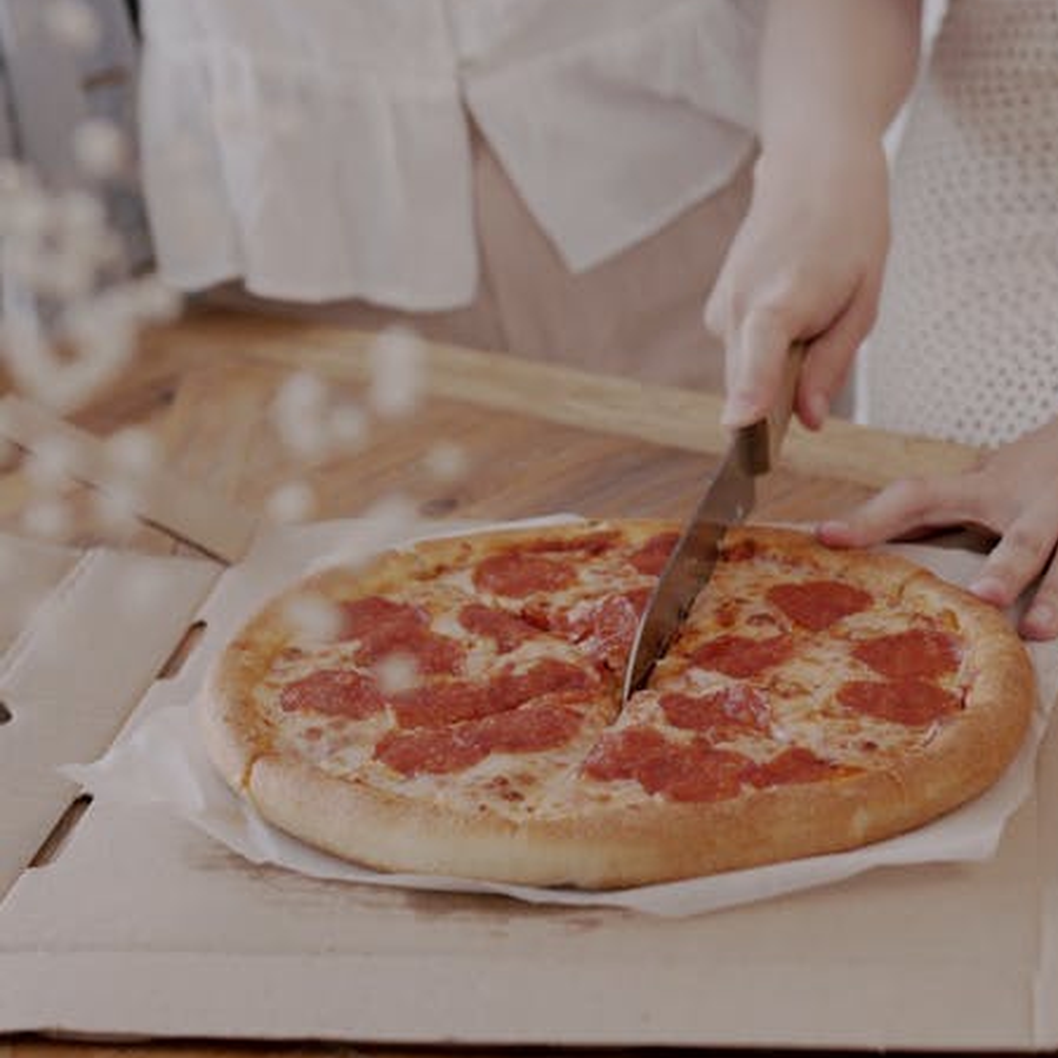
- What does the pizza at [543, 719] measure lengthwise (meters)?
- 0.30 meters
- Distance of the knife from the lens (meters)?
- 1.50 meters
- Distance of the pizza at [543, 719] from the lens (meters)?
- 1.42 meters
